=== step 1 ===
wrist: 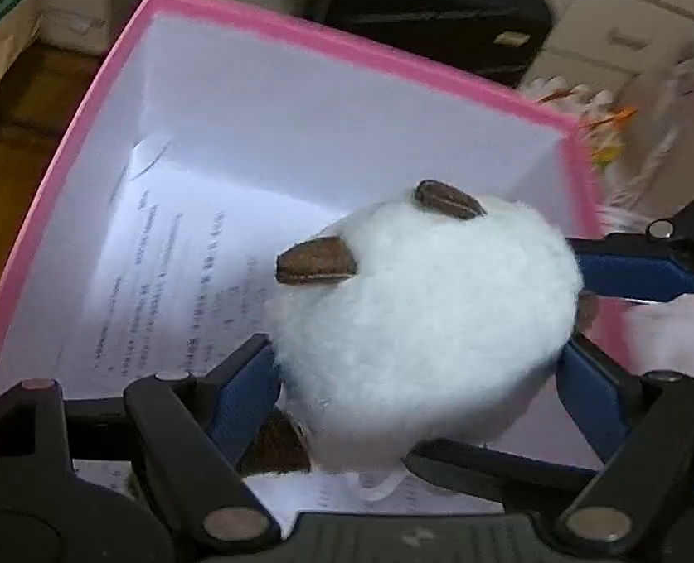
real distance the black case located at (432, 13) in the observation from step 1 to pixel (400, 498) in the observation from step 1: 28 inches
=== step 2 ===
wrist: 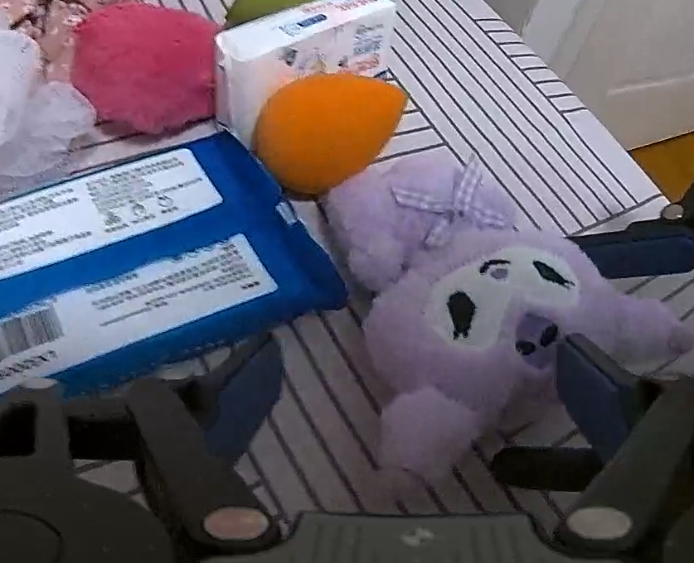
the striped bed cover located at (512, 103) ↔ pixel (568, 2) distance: 24 inches
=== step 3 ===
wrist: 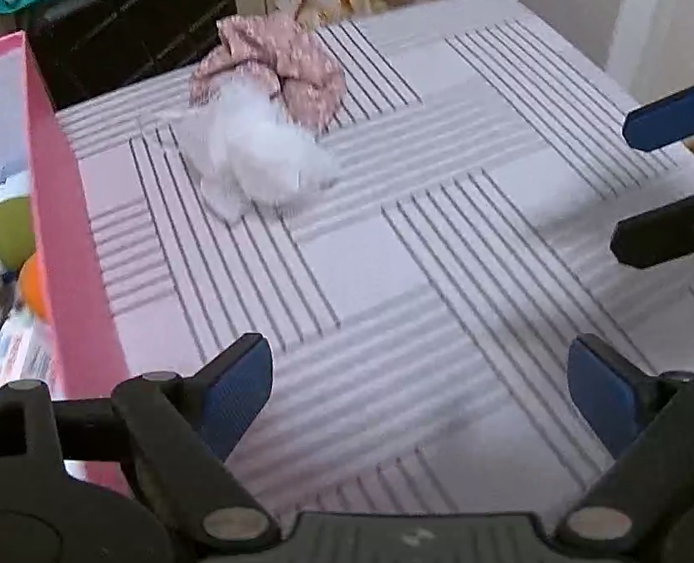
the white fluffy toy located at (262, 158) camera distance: 13 inches
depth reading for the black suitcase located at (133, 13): 33 inches
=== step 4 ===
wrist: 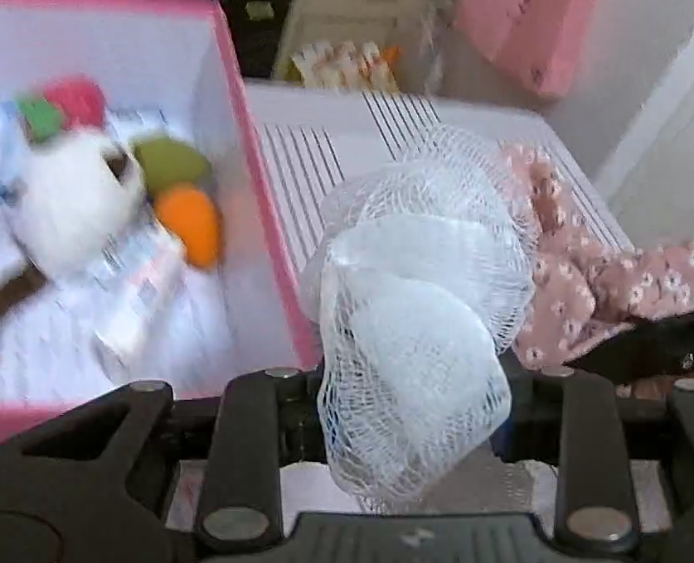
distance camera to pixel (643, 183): 44 inches
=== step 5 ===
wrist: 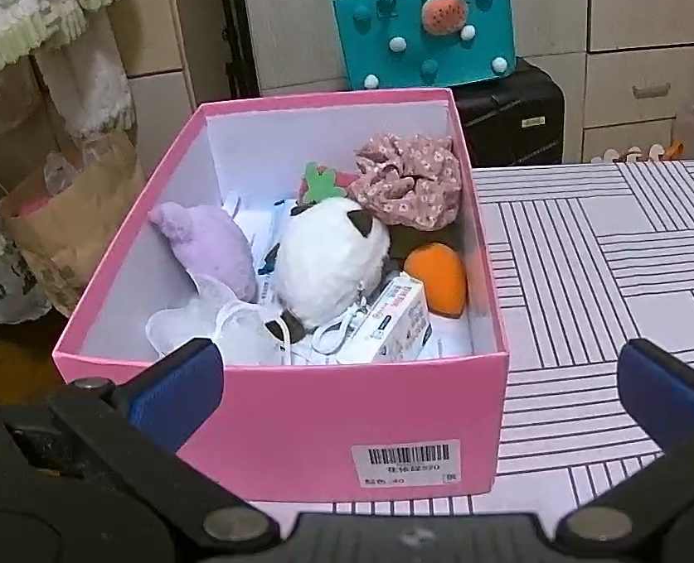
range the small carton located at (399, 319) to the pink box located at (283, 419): 5 inches
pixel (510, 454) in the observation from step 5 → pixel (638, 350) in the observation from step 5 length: 9 inches
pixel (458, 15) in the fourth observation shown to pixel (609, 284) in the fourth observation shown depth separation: 40 inches
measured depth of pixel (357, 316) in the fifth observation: 16 inches
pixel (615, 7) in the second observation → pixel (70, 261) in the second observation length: 36 inches
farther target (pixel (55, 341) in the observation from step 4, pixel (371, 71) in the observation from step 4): pixel (371, 71) in the observation from step 4
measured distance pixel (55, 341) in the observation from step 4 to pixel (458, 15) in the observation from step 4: 45 inches
